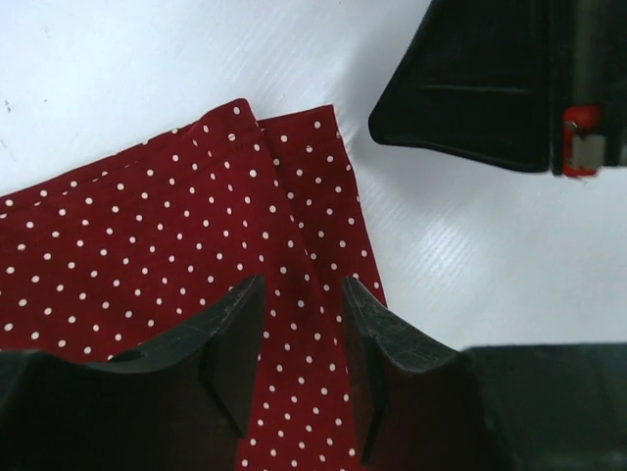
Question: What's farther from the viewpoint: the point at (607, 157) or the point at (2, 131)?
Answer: the point at (2, 131)

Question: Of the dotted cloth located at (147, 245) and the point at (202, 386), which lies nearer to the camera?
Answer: the point at (202, 386)

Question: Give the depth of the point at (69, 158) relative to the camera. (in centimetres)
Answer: 19.2 cm

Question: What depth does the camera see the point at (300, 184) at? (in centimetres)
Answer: 19.6 cm

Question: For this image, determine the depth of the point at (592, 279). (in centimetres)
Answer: 21.3 cm

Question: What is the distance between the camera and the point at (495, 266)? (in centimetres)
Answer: 21.0 cm

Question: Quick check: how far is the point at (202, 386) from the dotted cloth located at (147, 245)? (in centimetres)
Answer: 13.9 cm

